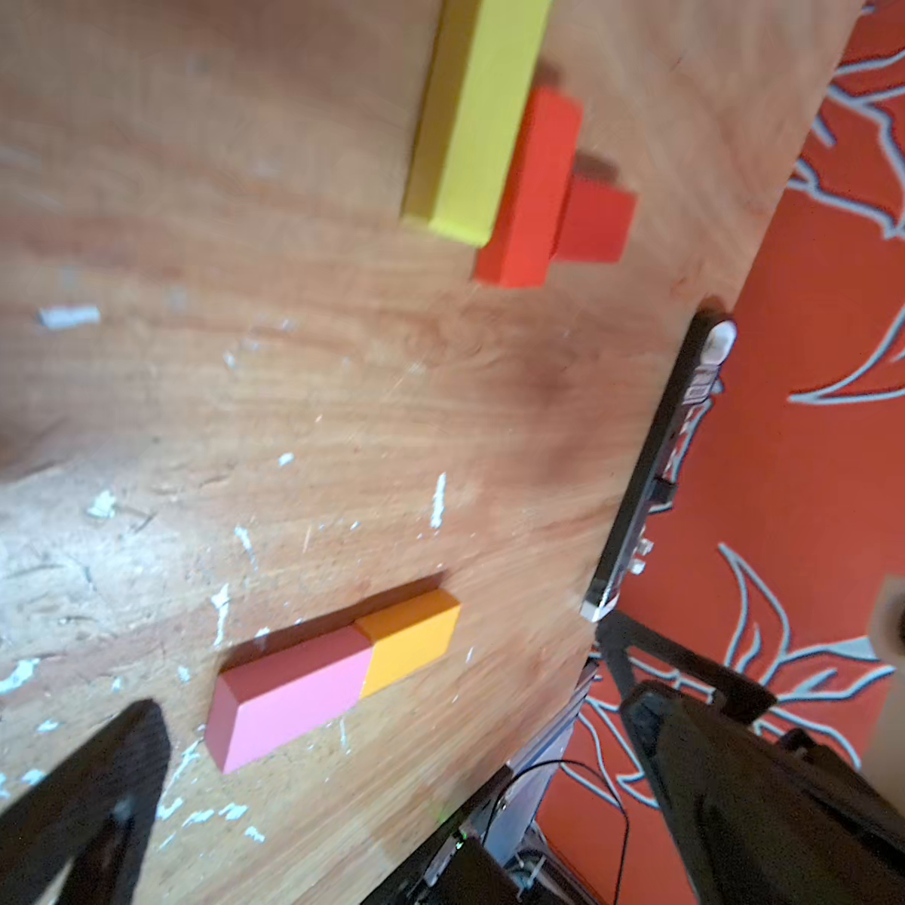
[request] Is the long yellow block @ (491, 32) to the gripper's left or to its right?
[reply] right
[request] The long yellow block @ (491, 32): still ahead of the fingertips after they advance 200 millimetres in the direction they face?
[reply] no
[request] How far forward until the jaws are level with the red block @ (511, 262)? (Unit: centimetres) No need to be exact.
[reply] 12 centimetres
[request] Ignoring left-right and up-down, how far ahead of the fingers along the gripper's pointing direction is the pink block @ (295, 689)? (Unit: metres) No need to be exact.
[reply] 0.06 metres
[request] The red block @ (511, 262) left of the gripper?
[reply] no
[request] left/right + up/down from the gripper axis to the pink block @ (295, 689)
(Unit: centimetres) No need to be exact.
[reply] 4 centimetres left / 7 centimetres down
